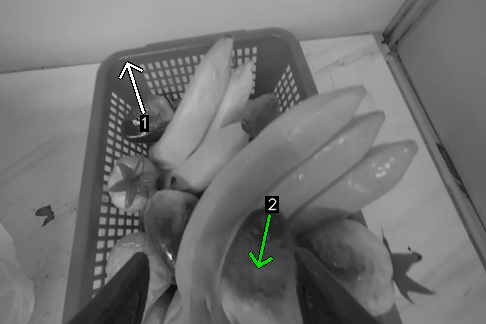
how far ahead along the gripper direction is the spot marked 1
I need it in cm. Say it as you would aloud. Twenty-three centimetres.
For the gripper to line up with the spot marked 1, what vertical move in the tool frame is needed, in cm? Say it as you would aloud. Up: six centimetres.
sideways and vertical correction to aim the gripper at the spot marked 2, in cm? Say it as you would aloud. Right: three centimetres, down: three centimetres.
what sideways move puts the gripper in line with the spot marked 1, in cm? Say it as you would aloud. Left: twelve centimetres.
